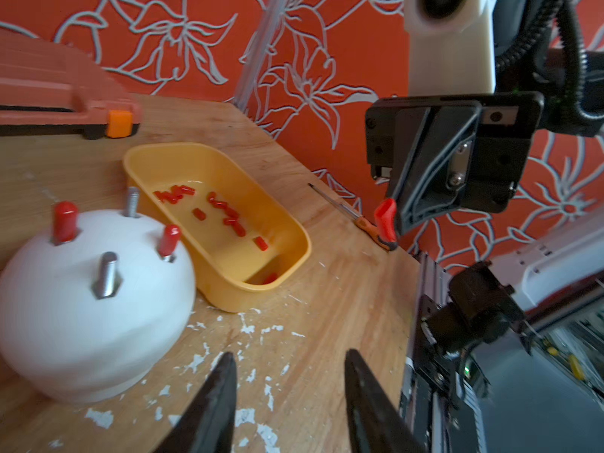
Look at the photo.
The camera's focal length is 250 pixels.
Where along the depth axis is the point at (436, 308), counting from the camera? (in mm) No need to be exact. Tell me briefly.
Somewhere near 545 mm.
Where along the depth axis is the point at (467, 305), counting from the camera? (in mm) No need to be exact. Tell me briefly.
Somewhere near 416 mm.
Where along the depth axis is the point at (542, 372), counting from the camera? (in mm) No need to be exact. Tell me briefly.
Somewhere near 605 mm.
